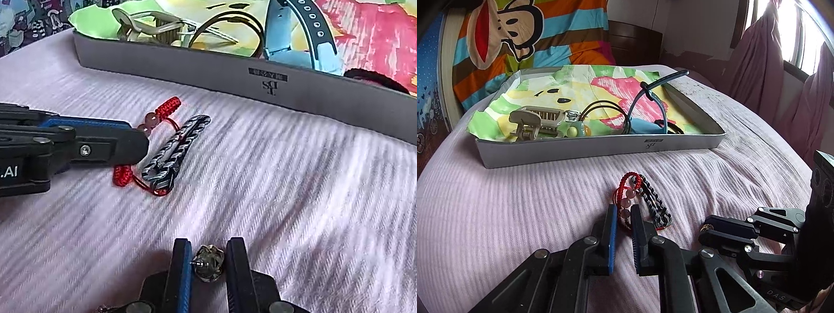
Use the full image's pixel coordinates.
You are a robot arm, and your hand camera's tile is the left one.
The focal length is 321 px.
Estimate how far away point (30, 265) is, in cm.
12.0
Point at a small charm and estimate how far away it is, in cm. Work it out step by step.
Pixel: (207, 263)
Edge pixels: (208, 244), (208, 282)
Size in pixels = 282 - 244 = 38 px
True size ≈ 1.4 cm
Distance = focal length · true size / size in pixels = 321 · 1.4 / 38 = 11.8 cm
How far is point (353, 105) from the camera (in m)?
0.16
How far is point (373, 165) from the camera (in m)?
0.14
